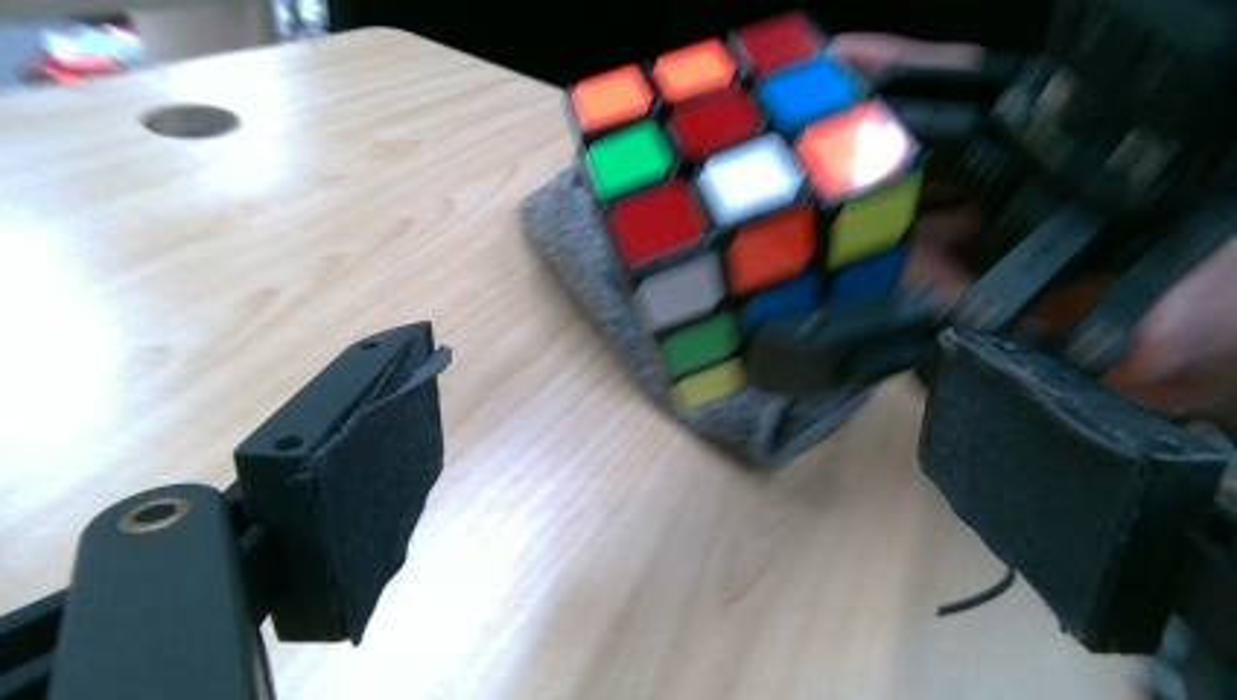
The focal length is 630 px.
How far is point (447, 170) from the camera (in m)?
0.384
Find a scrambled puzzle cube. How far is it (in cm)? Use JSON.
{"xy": [754, 156], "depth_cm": 14.4}
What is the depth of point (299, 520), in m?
0.063
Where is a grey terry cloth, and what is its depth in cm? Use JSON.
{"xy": [762, 427], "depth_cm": 24.4}
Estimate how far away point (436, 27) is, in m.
1.246
